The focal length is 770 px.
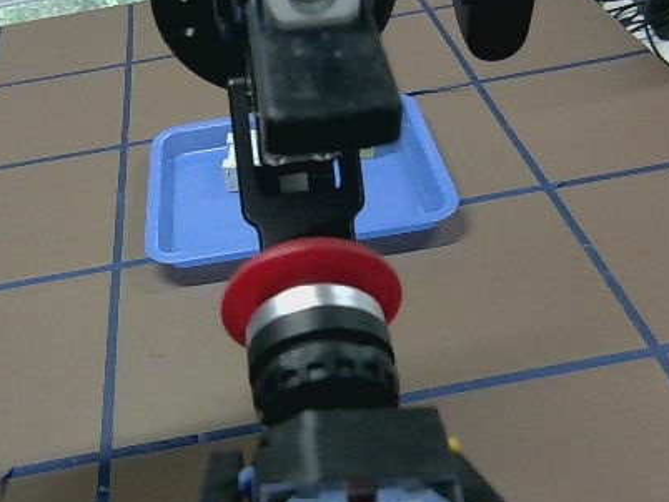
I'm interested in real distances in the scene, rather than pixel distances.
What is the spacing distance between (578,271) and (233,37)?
1.975 ft

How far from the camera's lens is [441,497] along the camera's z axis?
0.413 ft

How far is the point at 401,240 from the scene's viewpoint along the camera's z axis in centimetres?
81.7

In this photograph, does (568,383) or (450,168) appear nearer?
(568,383)

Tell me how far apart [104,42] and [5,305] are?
1.974 feet

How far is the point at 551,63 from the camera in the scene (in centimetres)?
105.2

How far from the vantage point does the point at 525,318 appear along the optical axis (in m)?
0.723

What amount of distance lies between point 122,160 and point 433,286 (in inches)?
17.85

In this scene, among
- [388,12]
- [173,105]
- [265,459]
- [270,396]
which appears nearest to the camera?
[265,459]

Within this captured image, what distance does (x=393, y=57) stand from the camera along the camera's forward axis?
1.105m

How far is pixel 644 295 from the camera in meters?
0.732

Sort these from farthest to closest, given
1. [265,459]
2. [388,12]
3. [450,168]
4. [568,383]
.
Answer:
[450,168], [568,383], [388,12], [265,459]

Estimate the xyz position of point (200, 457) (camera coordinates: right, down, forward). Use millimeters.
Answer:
(-111, 171, 640)

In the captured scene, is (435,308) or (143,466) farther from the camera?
(435,308)

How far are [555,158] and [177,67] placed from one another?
1.896ft

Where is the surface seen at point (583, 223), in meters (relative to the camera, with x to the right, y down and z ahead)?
(0.253, -0.029, 0.810)

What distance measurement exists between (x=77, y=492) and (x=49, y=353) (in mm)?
166

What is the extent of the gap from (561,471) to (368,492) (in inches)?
20.17

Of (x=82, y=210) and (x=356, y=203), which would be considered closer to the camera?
(x=356, y=203)

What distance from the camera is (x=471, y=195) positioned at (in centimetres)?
86.0

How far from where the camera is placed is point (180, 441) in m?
0.655

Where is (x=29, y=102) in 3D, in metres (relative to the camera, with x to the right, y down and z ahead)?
(-0.455, -0.222, 1.120)

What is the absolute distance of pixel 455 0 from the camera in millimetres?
276
